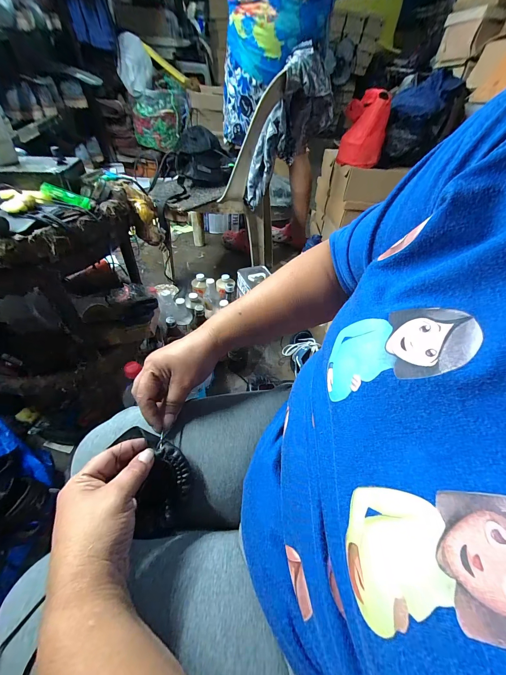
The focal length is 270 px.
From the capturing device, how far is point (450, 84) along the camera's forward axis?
84.3 cm

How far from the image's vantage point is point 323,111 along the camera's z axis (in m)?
0.826

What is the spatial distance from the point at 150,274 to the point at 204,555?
118.7 centimetres

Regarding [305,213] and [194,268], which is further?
[305,213]

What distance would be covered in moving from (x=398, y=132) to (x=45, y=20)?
1.267 m

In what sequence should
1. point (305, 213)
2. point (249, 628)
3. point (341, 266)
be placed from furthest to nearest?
point (305, 213), point (341, 266), point (249, 628)

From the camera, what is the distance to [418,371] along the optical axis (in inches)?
5.52

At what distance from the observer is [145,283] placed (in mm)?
1149

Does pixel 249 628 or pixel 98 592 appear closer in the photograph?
pixel 98 592

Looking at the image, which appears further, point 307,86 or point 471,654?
point 307,86

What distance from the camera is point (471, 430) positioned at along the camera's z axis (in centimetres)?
12.1

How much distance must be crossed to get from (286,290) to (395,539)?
247mm

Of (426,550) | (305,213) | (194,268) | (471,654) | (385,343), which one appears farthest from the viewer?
(305,213)

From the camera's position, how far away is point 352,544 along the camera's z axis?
0.130m

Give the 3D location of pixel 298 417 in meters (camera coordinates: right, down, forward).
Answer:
(0.037, 0.066, 0.221)

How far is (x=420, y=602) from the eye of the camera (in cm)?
9.8

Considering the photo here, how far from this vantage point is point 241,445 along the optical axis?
307mm

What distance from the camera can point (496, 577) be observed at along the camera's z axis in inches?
3.48

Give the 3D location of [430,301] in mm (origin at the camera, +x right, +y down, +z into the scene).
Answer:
(103, -21, 156)

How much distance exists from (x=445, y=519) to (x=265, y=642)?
0.199 m

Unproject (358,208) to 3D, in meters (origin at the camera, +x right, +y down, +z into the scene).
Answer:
(0.389, -0.478, 0.996)

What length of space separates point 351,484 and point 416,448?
0.037m

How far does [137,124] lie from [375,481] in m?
1.865
